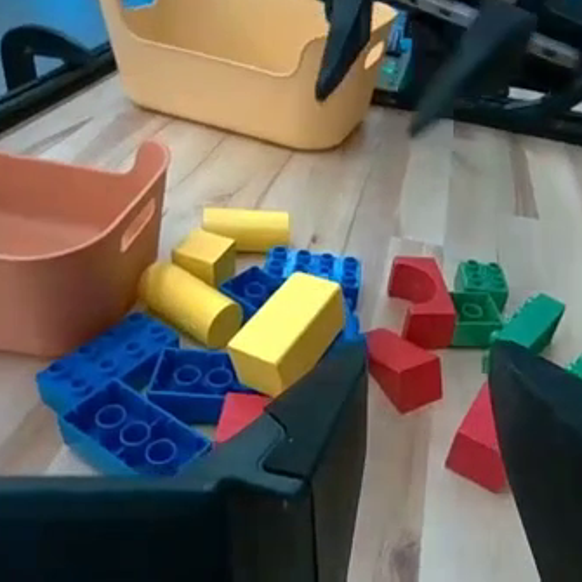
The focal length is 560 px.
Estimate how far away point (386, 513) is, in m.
0.27
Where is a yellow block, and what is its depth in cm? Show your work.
Pixel: (278, 346)
Endpoints: (244, 382), (336, 283)
Apparent size = √((336 − 244)² + (382 − 283)²) = 135 px
Real size ≈ 6.8 cm
Distance from the camera = focal length × real size / apparent size = 560 × 6.8 / 135 = 28.2 cm
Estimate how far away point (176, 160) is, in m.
0.51
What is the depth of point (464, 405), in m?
0.33
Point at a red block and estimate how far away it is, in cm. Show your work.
Pixel: (417, 285)
Endpoints: (407, 257), (437, 348)
Apparent size = √((437 − 407)² + (348 − 257)²) = 96 px
Real size ≈ 6.5 cm
Distance from the camera = focal length × real size / apparent size = 560 × 6.5 / 96 = 37.9 cm
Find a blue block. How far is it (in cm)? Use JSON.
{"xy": [120, 353], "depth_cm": 29.3}
